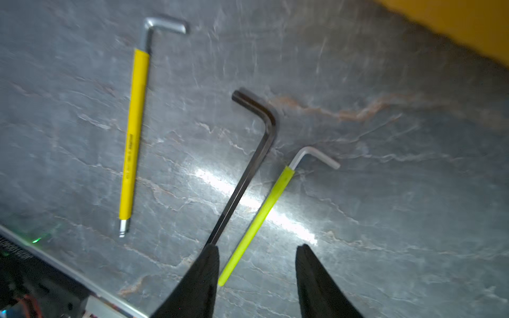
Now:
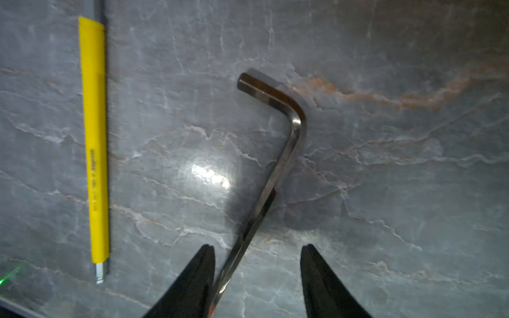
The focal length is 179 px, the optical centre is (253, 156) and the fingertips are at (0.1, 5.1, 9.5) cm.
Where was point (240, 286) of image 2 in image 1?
[226, 246]
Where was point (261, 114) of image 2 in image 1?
[247, 118]
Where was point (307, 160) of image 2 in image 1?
[277, 152]
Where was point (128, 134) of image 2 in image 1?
[155, 126]
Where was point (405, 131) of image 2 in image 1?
[343, 135]
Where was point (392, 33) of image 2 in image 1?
[332, 71]
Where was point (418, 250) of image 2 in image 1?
[356, 223]
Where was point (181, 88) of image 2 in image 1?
[195, 97]
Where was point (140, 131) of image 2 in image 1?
[164, 124]
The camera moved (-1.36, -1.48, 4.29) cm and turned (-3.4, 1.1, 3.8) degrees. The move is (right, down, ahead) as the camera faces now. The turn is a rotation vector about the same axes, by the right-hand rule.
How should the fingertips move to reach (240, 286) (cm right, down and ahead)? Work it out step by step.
Same point in image 1: (226, 246)
Lens distortion: small
With the camera's turn undone = (226, 246) rotated by (3.4, -1.1, -3.8) degrees = (229, 235)
Disparity in y = 235 - 286 = -51 px
Pixels from centre = 235 - 156 = 79 px
Depth = (focal length * move down - pixels from centre * move ahead) / disparity = (179 * (-1.48) - 79 * 4.29) / (-51) = (-264.92 - 338.91) / (-51) = -603.83 / (-51) = 11.8 cm
Right of the camera ≈ -0.9 cm
Down from the camera ≈ 8.0 cm
Offset = (right, down, depth) - fingertips = (-0.9, 8.0, 11.8) - (0.1, 5.1, 9.5) = (-1.0, 2.9, 2.3) cm
Would closing now pinch that exact spot? no
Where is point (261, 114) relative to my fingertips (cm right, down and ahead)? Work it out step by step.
Same point in image 1: (247, 118)
Lens distortion: small
With the camera's turn undone = (247, 118) rotated by (3.4, -1.1, -3.8) degrees = (241, 107)
Disparity in x = 241 - 261 = -20 px
Pixels from centre = 241 - 253 = -12 px
Depth = (focal length * move right - pixels from centre * move ahead) / disparity = (179 * (-1.36) - (-12) * 4.29) / (-20) = (-243.44 - (-51.48)) / (-20) = -191.96 / (-20) = 9.6 cm
Right of the camera ≈ 0.4 cm
Down from the camera ≈ -2.1 cm
Offset = (right, down, depth) - fingertips = (0.4, -2.1, 9.6) - (0.1, 5.1, 9.5) = (0.3, -7.2, 0.1) cm
Would closing now pinch that exact spot? no
